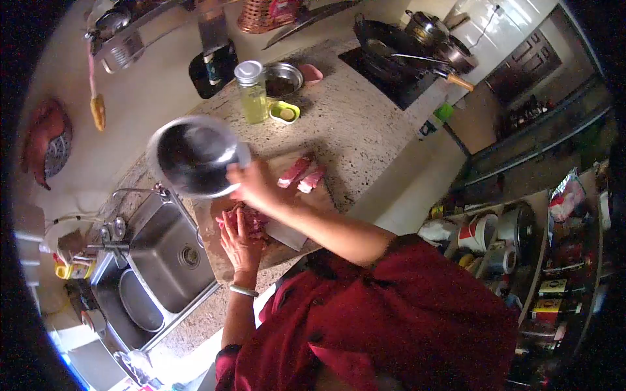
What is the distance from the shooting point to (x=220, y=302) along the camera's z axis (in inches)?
18.16

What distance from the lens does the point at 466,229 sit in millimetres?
845

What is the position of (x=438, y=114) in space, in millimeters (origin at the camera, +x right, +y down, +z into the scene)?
(1012, -600, 1387)

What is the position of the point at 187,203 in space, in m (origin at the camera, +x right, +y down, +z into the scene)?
(-0.392, 0.053, 0.515)

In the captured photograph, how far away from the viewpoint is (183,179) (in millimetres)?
287

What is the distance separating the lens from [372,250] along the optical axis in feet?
0.987

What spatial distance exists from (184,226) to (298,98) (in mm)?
637

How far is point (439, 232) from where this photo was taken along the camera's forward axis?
1.048m

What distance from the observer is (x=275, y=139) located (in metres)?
0.615

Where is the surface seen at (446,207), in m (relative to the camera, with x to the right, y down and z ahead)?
(0.899, 0.155, 1.188)

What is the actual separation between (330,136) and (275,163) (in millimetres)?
213

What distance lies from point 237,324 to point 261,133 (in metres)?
0.541

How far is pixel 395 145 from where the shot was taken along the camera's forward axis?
26.77 inches

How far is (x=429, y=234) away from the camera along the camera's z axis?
1128 mm

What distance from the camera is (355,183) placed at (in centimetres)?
61.9
